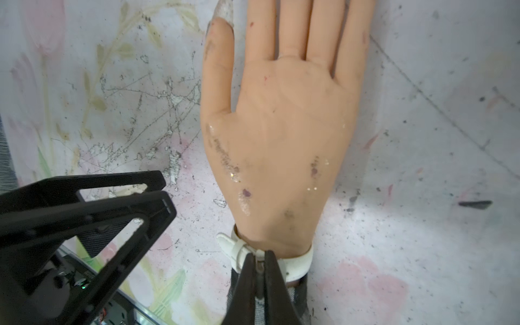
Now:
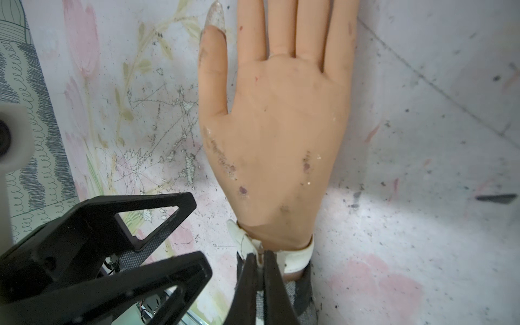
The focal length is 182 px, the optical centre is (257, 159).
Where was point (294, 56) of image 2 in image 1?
[304, 59]
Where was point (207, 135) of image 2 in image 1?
[210, 132]
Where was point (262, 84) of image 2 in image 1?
[273, 84]
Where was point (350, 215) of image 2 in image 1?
[345, 219]
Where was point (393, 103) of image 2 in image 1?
[392, 113]
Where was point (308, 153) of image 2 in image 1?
[316, 158]
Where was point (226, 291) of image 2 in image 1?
[207, 299]
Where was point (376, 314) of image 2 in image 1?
[363, 313]
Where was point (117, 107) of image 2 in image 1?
[86, 95]
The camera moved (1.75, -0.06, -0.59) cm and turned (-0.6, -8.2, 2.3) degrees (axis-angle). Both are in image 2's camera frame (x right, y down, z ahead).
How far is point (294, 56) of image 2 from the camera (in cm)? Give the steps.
Same point in image 1: (304, 59)
Lens distortion: small, but non-square pixels can throw off triangulation
Estimated depth ~ 10.2 cm
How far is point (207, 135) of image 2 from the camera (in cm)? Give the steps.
Same point in image 1: (210, 132)
Lens distortion: small
Corrected for the turn = (210, 132) rotated by (0.6, 8.2, -2.3) degrees = (236, 132)
Disparity in x = 236 - 207 = 29 px
Pixels from centre = 236 - 257 = -21 px
Depth = (focal length * move right - pixels from centre * move ahead) / disparity = (182 * 1.75 - (-21) * (-0.59)) / 29 = (318.5 - 12.39) / 29 = 306.11 / 29 = 10.6 cm
